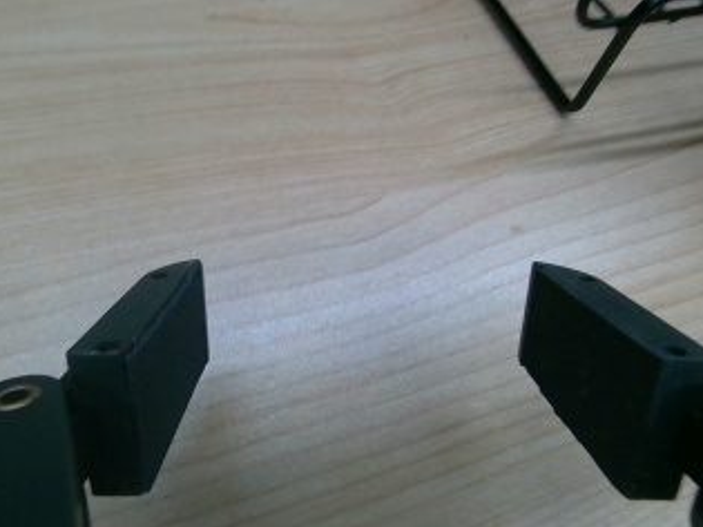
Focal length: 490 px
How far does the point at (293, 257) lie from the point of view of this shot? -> 13.3 cm
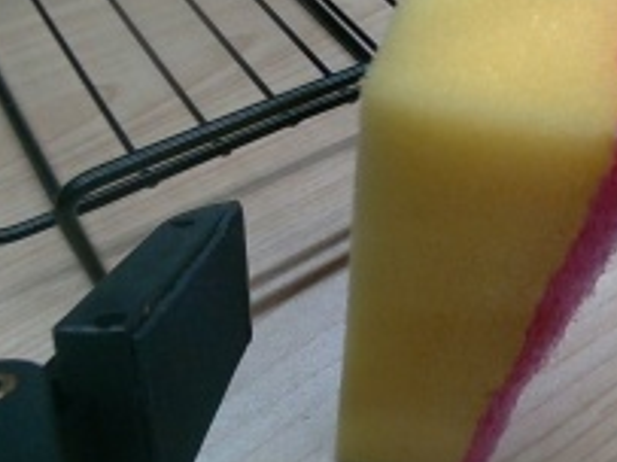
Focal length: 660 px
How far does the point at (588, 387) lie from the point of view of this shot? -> 15.5 cm
